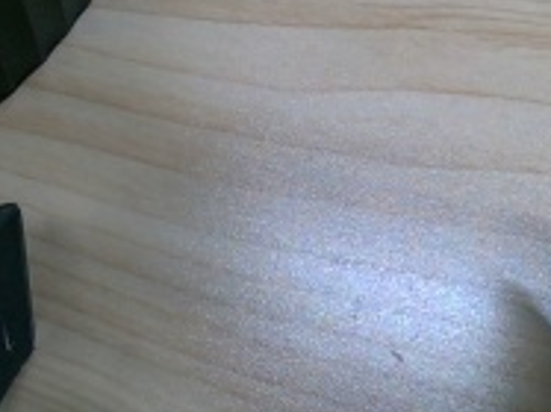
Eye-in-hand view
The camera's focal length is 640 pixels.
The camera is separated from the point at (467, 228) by 0.110 metres.
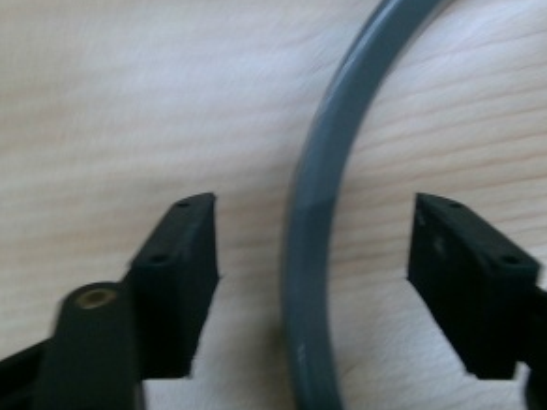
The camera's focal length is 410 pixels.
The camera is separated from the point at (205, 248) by 0.087 metres.
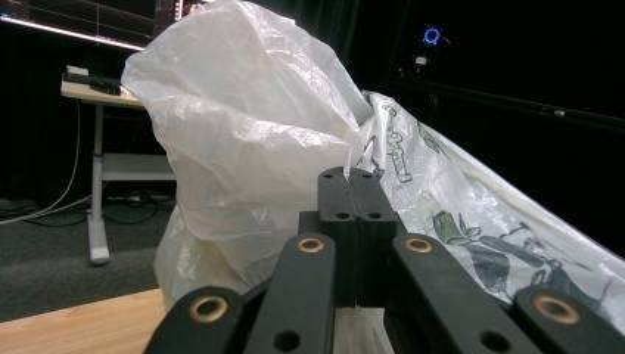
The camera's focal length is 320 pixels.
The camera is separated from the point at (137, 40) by 1.487 metres.
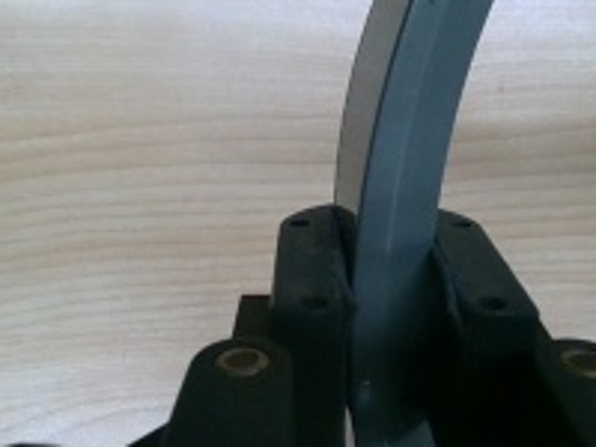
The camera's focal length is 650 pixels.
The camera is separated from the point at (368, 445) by 0.089 metres.
